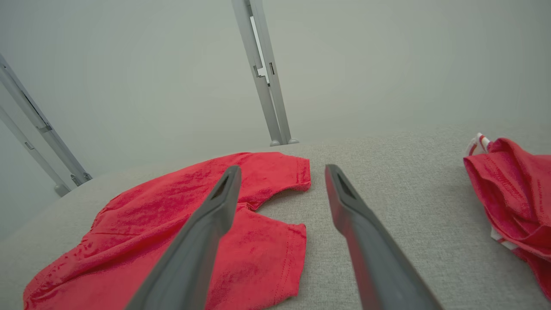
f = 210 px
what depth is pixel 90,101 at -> The depth is 32.3 inches.
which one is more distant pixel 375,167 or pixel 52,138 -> That would be pixel 52,138.
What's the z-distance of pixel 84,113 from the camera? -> About 33.6 inches from the camera.
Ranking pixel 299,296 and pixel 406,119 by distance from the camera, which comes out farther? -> The farther one is pixel 406,119.
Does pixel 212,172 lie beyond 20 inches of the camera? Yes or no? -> No.
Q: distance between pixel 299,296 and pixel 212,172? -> I get 8.4 inches.
